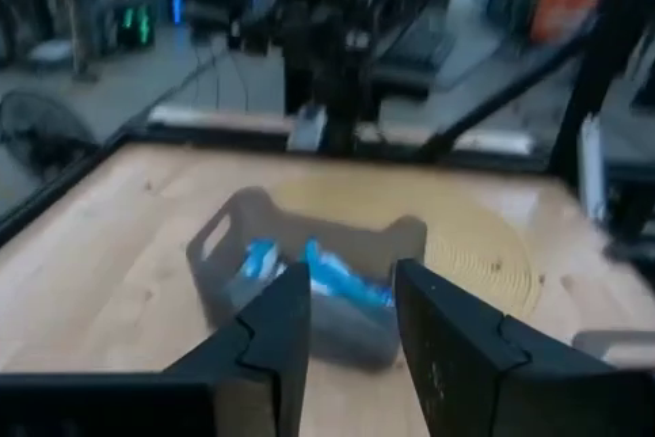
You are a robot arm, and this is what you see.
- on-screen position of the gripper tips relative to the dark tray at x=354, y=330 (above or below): above
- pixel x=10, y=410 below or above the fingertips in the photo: below
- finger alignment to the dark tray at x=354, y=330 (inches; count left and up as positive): [-1, -7]
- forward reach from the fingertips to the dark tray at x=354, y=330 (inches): 8
